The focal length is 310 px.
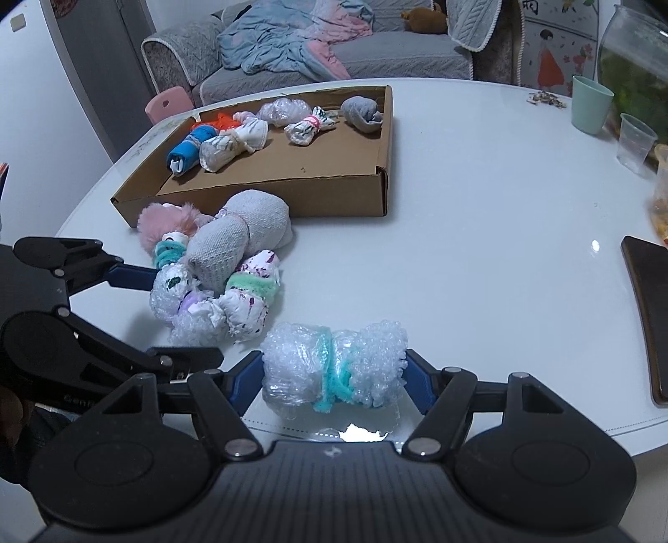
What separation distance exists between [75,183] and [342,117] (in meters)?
1.438

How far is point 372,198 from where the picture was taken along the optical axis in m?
0.247

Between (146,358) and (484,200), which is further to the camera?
(484,200)

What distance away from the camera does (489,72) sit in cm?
89.6

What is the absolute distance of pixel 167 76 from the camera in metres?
1.057

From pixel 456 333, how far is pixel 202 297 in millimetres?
172

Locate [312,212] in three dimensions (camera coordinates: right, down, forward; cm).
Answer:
(-1.7, -6.4, 27.3)

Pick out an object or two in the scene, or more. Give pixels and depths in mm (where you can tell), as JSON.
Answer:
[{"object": "teal tie", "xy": [327, 376]}, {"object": "sofa", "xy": [376, 59], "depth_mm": 951}]

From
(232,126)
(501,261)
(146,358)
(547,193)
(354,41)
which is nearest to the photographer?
(146,358)

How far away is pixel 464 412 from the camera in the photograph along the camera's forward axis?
2.69 inches

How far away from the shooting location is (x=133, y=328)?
0.236 metres

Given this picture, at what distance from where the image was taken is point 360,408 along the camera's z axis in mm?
170

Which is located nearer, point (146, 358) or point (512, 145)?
point (146, 358)

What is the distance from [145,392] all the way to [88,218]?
1.674 ft

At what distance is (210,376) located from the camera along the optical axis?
0.309ft

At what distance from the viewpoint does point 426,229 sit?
247 millimetres

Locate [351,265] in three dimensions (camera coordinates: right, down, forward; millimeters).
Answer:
(15, -14, 237)

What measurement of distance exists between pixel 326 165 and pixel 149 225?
0.643 feet
